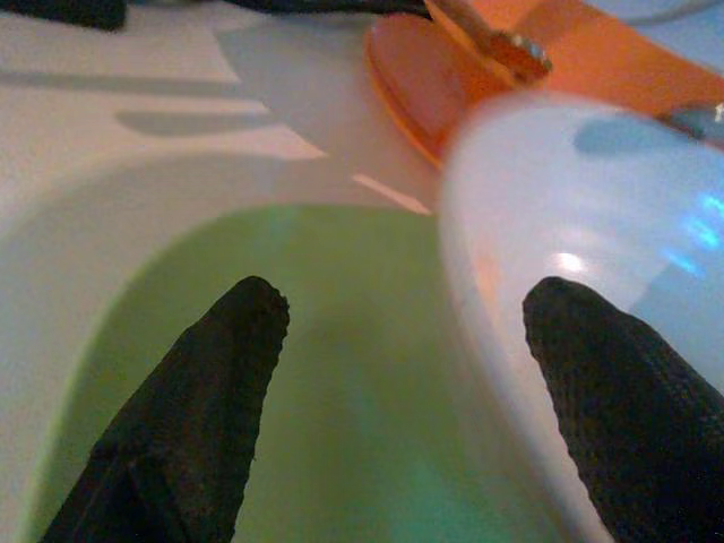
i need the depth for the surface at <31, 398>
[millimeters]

112 millimeters

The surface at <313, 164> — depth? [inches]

8.2 inches

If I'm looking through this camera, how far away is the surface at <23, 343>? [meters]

0.120 meters

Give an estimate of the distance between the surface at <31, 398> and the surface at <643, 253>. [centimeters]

18.5 centimeters

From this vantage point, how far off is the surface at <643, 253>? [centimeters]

15.5 centimeters

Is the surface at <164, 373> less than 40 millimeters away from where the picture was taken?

No

